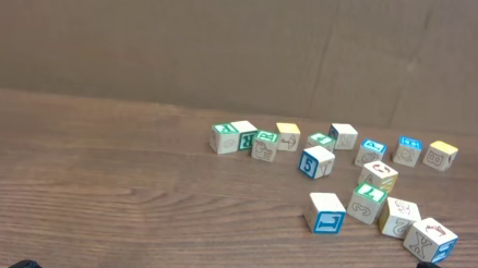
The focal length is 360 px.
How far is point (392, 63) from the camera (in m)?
0.581
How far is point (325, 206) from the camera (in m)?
0.358
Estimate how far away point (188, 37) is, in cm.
58.1
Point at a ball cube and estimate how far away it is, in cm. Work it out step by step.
Location: (431, 239)
Edge pixels: (409, 227), (448, 255)
Apparent size = sqrt((448 - 409)**2 + (255 - 227)**2) = 48 px
Actual size ~ 4.5 cm
Distance from the camera = focal length * actual size / apparent size = 360 * 4.5 / 48 = 33.8 cm
